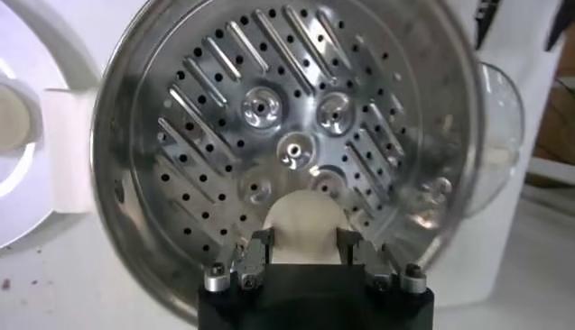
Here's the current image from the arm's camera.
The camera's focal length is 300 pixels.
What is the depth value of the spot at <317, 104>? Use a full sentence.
The camera sees the spot at <317, 104> at a depth of 276 millimetres.
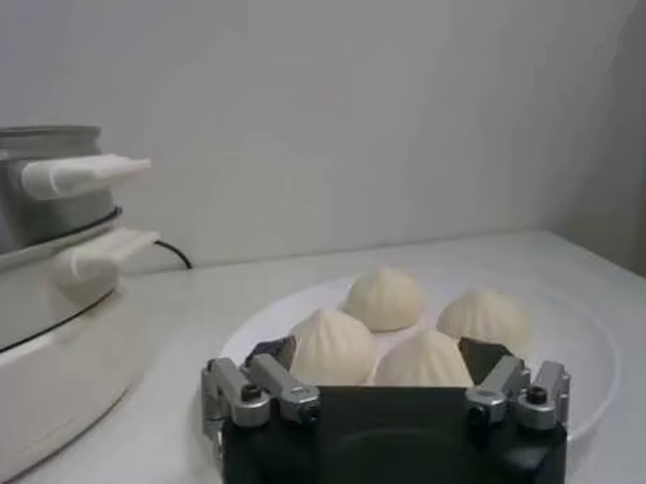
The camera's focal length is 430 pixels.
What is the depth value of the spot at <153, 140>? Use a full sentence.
The camera sees the spot at <153, 140> at a depth of 666 millimetres.
